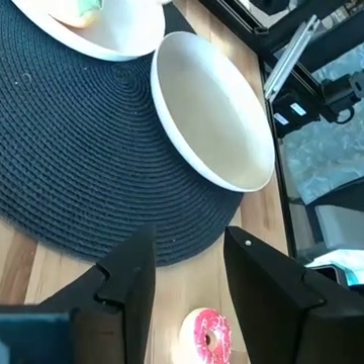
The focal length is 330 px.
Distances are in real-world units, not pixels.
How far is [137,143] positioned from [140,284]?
24.4cm

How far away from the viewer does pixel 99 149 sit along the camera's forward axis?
10.61 inches

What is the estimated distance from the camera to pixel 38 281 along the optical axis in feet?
0.658

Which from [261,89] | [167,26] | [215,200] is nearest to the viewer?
[215,200]

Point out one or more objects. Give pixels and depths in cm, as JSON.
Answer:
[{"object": "pink donut", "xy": [207, 334], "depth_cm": 26.3}]

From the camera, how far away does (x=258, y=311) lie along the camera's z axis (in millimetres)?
81

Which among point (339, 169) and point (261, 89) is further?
point (339, 169)

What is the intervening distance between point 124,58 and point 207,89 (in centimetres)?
14.2

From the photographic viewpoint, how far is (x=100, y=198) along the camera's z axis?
253 millimetres

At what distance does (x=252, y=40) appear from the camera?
1.973ft

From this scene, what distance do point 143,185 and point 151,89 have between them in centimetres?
11.8

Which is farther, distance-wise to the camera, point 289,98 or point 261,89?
point 289,98

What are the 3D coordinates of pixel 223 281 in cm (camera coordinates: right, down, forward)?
(4.0, 9.8, 32.3)

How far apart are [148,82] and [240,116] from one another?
14.7cm

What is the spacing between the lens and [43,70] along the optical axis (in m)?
0.259

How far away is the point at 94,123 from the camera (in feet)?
0.911

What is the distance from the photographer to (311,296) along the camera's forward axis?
0.064m

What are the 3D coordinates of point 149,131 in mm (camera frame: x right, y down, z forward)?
(-32, -50, 323)
